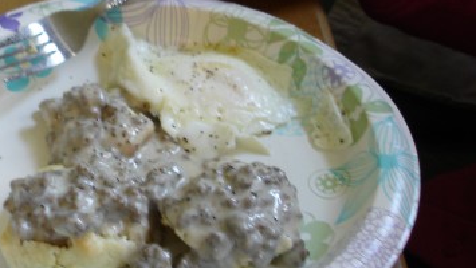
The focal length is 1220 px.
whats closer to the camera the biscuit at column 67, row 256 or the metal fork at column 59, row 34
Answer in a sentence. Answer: Checking the biscuit at column 67, row 256 against the metal fork at column 59, row 34, the one with less depth is the biscuit.
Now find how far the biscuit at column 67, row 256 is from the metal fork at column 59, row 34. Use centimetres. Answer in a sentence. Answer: The 3D distance between the metal fork at column 59, row 34 and the biscuit at column 67, row 256 comes to 15.9 cm.
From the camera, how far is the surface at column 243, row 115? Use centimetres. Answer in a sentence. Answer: The depth of the surface at column 243, row 115 is 61.5 cm.
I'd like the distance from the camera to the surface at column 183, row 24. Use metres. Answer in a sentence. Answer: The distance between the lens and the surface at column 183, row 24 is 0.663 m.
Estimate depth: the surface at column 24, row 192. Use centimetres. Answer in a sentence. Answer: The camera is separated from the surface at column 24, row 192 by 54.9 cm.
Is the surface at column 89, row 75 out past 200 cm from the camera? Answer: No
